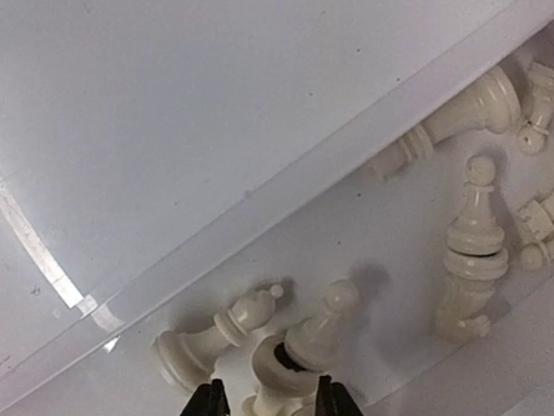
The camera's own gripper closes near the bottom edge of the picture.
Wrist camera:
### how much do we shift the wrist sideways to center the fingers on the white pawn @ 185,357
Left: 2.3 centimetres

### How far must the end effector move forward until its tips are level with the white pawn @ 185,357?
~1.5 centimetres

